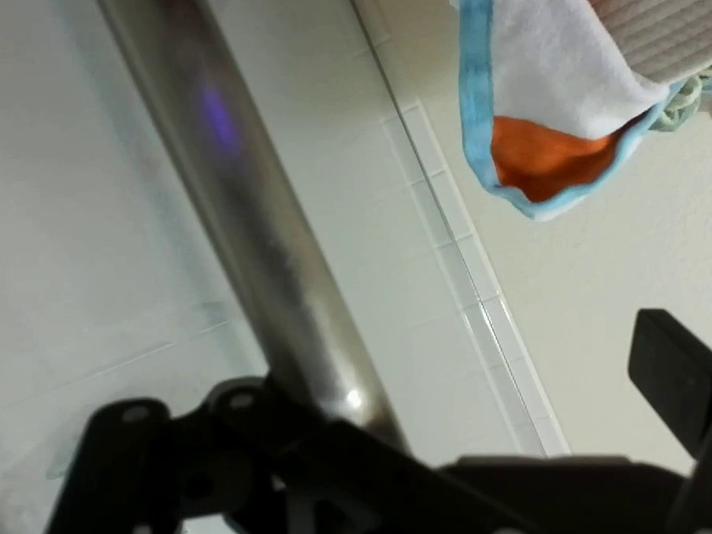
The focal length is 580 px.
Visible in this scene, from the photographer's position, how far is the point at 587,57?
1.105 ft

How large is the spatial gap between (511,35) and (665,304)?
0.696 meters

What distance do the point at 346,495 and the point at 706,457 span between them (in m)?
0.055

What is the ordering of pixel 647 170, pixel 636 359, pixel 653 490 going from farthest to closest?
pixel 647 170, pixel 636 359, pixel 653 490

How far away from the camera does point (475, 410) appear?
3.156 ft

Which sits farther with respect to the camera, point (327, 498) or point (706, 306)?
point (706, 306)

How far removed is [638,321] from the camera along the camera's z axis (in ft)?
0.503

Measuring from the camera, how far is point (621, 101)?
34.3cm

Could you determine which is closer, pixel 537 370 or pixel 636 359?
pixel 636 359

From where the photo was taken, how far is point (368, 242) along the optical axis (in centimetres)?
91.3

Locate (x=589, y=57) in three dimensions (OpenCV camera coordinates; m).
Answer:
(0.137, -0.123, 0.336)

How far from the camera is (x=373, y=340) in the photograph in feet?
3.154

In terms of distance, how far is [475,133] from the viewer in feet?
1.300

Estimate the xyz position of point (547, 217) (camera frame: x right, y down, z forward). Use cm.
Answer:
(14.6, -3.7, 43.7)

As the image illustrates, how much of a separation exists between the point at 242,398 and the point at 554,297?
2.839 ft

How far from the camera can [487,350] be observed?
3.046ft

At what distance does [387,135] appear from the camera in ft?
2.822

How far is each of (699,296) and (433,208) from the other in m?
0.432

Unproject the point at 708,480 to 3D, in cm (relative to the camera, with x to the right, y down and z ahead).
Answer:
(5.0, 3.1, 8.1)

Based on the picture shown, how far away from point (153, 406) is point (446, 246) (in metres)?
0.806

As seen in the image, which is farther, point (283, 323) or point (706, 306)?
point (706, 306)

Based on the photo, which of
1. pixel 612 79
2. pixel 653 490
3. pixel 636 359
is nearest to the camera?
pixel 653 490

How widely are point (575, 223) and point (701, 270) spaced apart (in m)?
0.204
